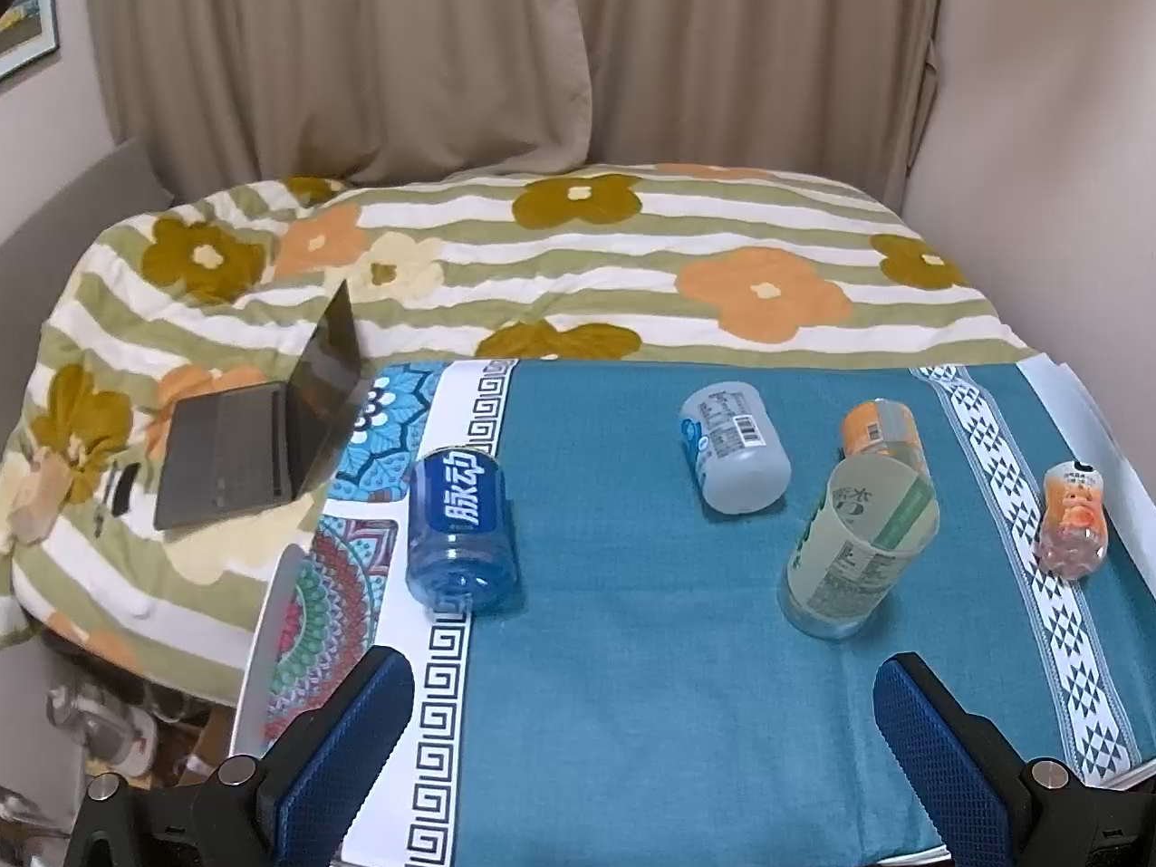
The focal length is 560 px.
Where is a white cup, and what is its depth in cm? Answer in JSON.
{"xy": [731, 457], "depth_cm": 34.3}
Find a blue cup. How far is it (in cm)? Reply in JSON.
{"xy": [461, 530], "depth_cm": 29.9}
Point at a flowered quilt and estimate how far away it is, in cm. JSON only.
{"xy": [650, 284], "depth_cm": 86.8}
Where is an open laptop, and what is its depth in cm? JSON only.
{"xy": [260, 447], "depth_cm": 65.1}
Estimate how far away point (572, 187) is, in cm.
104.5
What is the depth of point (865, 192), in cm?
135.5
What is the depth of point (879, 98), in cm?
115.5
